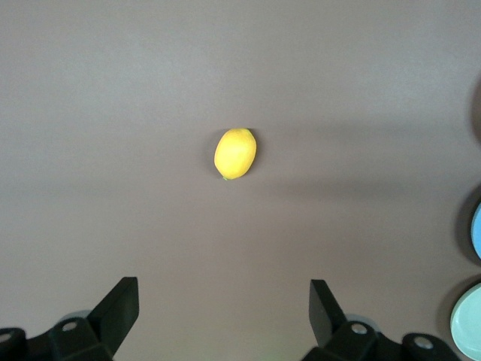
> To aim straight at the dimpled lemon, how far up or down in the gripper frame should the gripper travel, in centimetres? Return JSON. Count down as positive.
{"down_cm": -7.9}
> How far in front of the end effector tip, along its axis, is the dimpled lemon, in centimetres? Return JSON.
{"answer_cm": 29.2}
